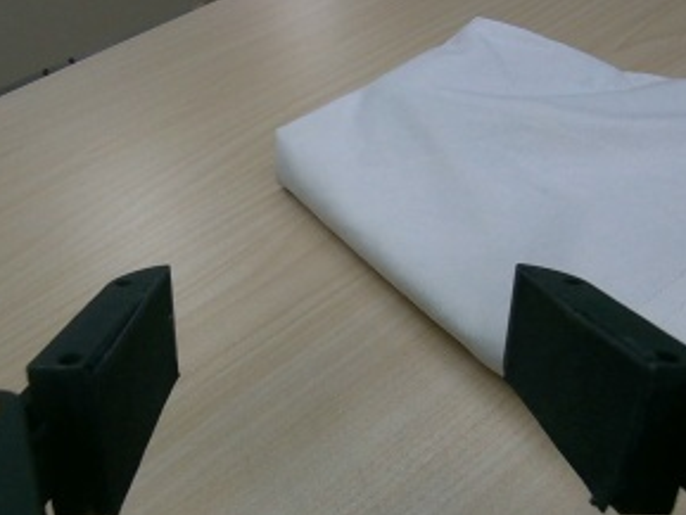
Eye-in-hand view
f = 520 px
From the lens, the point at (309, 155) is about 23.5 centimetres away.
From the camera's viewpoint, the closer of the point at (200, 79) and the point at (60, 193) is the point at (60, 193).
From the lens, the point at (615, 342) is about 7.5 centimetres away.
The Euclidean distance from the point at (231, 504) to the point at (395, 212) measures 12.1 centimetres.
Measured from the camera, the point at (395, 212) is 20.8 centimetres away.
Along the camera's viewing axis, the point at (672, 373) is 6.8 centimetres out.
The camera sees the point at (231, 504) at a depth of 15.7 centimetres.
